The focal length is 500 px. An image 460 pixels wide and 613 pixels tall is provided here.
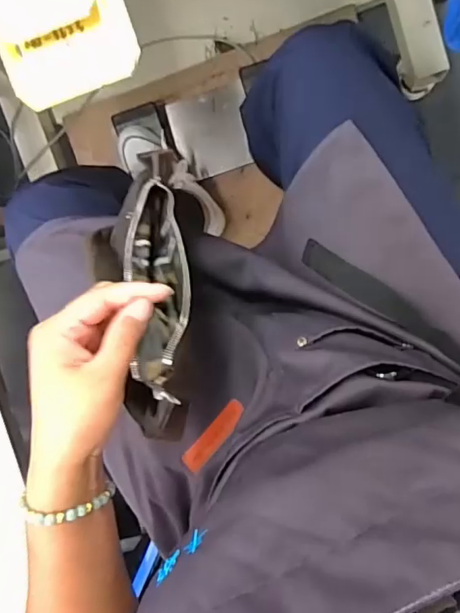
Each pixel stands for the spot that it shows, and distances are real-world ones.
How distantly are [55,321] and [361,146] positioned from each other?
0.295m

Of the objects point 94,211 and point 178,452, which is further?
point 94,211

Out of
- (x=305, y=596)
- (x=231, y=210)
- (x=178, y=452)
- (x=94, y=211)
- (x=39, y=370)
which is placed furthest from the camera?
(x=231, y=210)

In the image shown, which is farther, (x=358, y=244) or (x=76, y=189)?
(x=76, y=189)

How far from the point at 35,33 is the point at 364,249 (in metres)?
0.284

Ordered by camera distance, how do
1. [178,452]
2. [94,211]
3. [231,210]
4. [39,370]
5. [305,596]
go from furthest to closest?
[231,210], [94,211], [178,452], [39,370], [305,596]

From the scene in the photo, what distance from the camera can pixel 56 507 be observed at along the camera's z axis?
0.329 meters

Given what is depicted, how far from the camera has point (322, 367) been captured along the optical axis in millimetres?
384

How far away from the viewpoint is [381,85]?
1.540ft

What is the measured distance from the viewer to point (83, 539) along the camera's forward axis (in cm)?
34.1

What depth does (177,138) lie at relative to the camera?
100.7 centimetres

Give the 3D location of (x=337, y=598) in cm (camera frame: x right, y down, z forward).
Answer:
(4.3, 11.8, 19.0)

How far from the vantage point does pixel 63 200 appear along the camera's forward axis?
0.529 m

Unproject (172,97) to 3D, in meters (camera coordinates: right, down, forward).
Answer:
(-0.102, -0.386, 0.999)

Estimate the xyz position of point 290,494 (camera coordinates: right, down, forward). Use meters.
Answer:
(0.032, 0.098, 0.253)

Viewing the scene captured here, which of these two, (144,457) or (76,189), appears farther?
(76,189)

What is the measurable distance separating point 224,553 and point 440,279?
29.1 centimetres

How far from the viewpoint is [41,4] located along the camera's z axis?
280 millimetres

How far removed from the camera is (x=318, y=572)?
0.205 m

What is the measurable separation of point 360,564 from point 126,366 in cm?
19.2

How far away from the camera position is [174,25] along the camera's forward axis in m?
1.012

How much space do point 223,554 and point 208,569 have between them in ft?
0.033

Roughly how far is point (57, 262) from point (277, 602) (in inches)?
16.08
